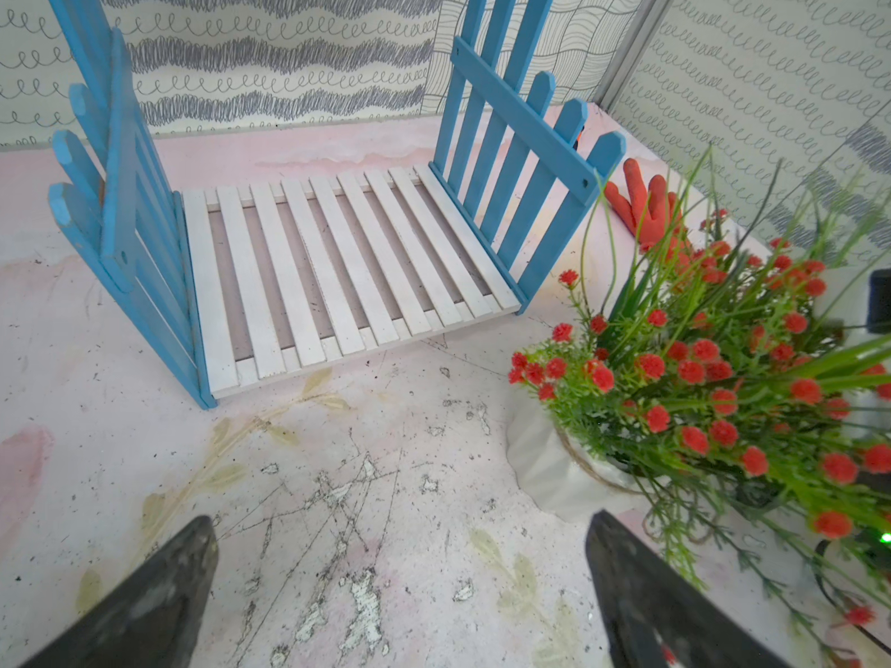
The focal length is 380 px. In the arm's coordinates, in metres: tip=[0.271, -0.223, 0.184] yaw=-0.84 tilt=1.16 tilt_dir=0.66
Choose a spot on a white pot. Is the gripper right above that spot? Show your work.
White pot: at (572, 489)
Where the gripper would land: (359, 602)
Gap right in the image: about 0.132 m
Gap up in the image: about 0.054 m
Image right, in the arm's axes = (cos(yaw), sin(yaw)) = (cos(-0.84), sin(-0.84)) = (0.667, -0.745)
Image up, in the arm's axes = (-sin(yaw), cos(yaw)) = (0.745, 0.667)
Move = gap right * image right + gap up * image up = 0.132 * (0.667, -0.745) + 0.054 * (0.745, 0.667) = (0.128, -0.062) m
Goal = tip + move = (0.271, -0.223) + (0.128, -0.062) = (0.399, -0.285) m
Length of the move = sqrt(0.128^2 + (-0.062)^2) = 0.142 m
Lined up (within 0.02 m)? 0.142 >= 0.02, so no
